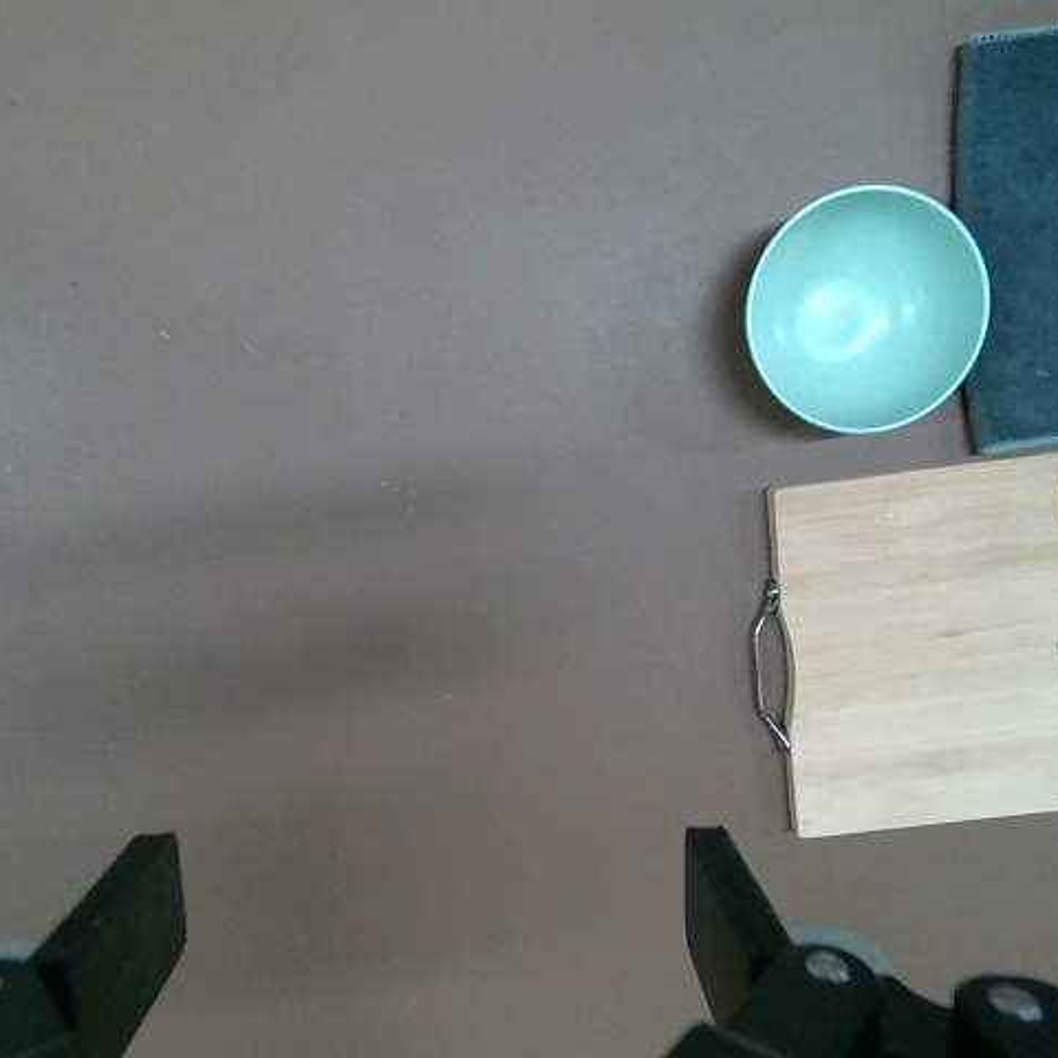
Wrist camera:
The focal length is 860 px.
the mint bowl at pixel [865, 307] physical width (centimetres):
13.1
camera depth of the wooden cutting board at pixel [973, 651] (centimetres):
54.0
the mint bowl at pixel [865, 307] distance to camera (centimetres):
50.6
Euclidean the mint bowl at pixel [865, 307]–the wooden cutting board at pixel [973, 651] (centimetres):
22.9
